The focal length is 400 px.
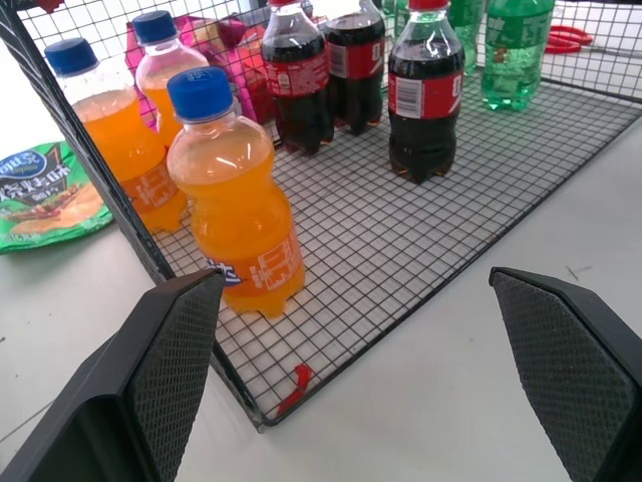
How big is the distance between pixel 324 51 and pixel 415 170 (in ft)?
0.462

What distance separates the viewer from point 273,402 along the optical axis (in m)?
0.232

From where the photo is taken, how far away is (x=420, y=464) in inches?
7.72

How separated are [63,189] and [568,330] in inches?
18.81

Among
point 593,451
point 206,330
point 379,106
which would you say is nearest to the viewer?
point 593,451

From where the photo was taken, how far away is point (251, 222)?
0.745ft

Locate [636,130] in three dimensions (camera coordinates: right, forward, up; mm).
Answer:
(312, 381, 113)

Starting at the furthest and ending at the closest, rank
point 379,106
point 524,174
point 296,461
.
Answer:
1. point 379,106
2. point 524,174
3. point 296,461

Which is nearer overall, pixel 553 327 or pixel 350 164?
pixel 553 327

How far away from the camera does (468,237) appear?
0.307 m

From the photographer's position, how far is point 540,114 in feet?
1.399

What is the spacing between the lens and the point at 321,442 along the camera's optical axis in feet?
0.693

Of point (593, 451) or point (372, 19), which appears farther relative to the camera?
point (372, 19)

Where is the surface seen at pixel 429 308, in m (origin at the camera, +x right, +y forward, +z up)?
(0.074, 0.265, -0.043)

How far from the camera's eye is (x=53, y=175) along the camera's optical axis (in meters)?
0.432

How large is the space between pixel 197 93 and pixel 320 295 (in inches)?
6.30

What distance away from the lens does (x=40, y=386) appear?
0.262m

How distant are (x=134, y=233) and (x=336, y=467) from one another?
0.152 meters

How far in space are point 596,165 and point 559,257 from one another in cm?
13.5

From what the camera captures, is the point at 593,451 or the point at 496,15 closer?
the point at 593,451

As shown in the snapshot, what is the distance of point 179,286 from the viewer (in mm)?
84

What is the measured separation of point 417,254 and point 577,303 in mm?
229

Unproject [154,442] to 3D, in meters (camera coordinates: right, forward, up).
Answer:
(-0.027, 0.065, -0.033)
